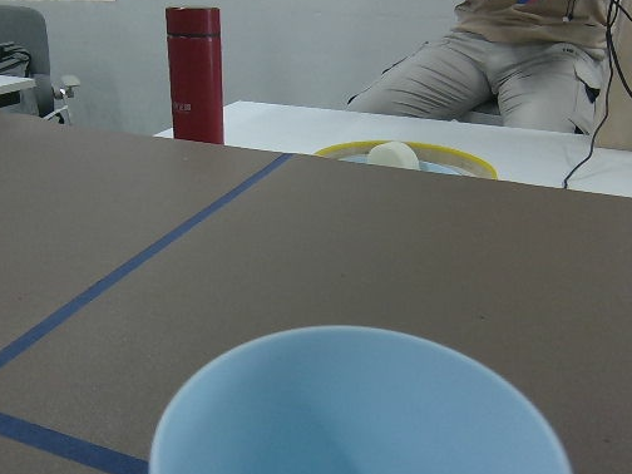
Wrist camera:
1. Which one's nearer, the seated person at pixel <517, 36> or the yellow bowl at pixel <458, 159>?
the yellow bowl
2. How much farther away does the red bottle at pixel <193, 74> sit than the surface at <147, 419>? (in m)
0.464 m
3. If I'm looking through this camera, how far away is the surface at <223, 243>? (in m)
0.390 m
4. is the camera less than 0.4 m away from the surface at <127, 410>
yes
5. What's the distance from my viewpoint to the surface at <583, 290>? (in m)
0.346 m
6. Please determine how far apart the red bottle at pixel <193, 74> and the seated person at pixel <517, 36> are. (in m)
0.961 m
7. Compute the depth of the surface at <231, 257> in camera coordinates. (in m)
0.371 m
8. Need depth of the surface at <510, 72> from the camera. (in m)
1.394 m
